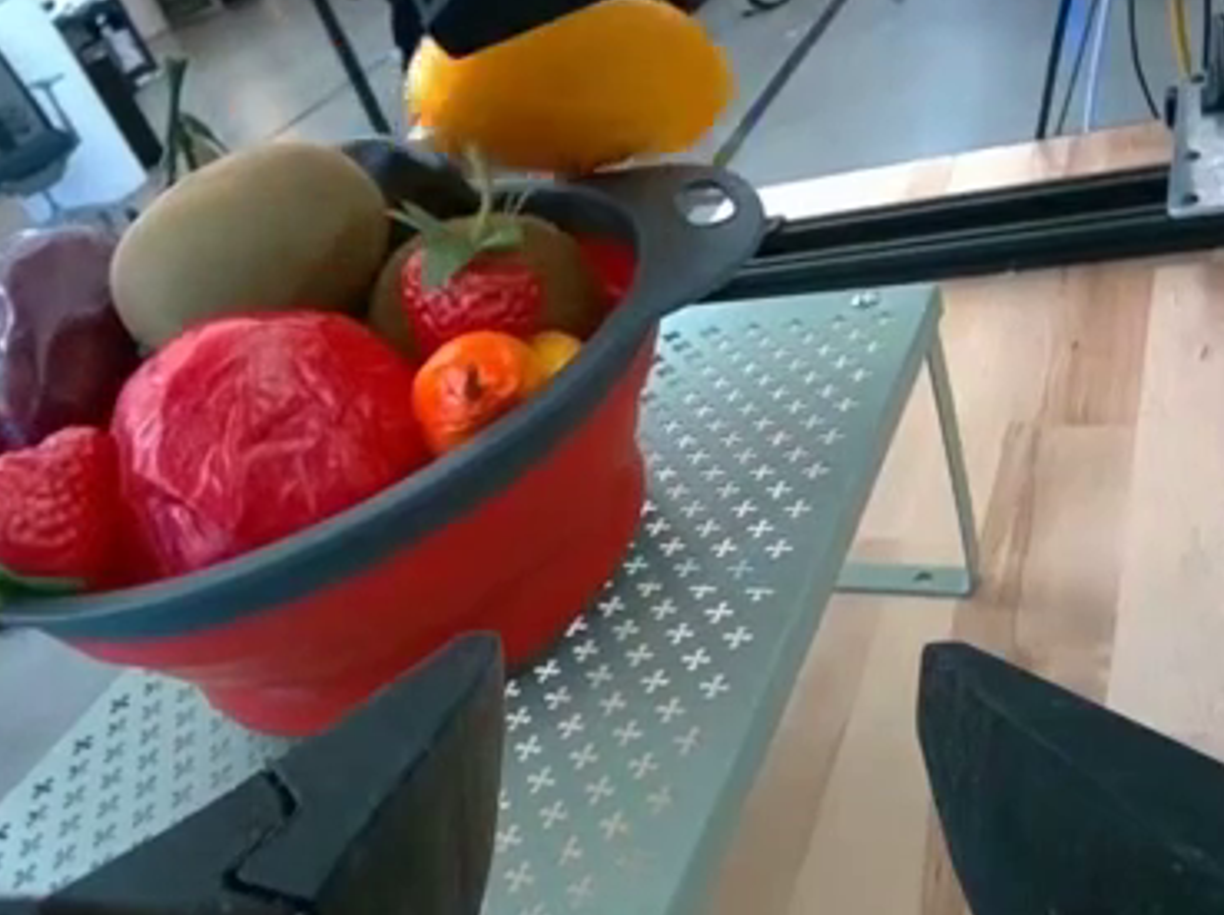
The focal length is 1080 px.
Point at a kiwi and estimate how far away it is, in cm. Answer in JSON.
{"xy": [257, 240], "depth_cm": 25.1}
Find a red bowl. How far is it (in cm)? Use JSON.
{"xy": [485, 545], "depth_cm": 23.1}
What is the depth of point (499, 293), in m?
0.237
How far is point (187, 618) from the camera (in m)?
0.210
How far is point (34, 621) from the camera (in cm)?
21.0
